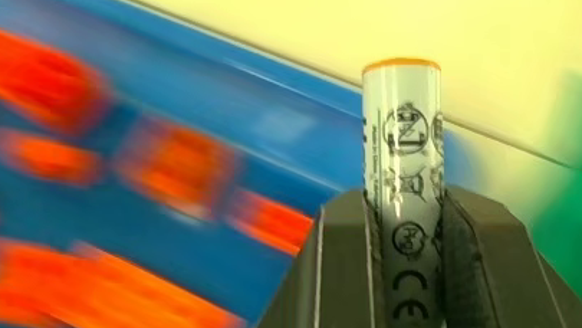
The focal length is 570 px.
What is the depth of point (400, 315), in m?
0.087
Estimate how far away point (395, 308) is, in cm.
8.7
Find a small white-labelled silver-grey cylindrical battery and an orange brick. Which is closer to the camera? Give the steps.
Small white-labelled silver-grey cylindrical battery: pixel (404, 128), depth ~ 9.2 cm
Orange brick: pixel (122, 305), depth ~ 20.9 cm
Comparison: 9.2 < 20.9
Answer: small white-labelled silver-grey cylindrical battery
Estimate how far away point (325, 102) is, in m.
0.235
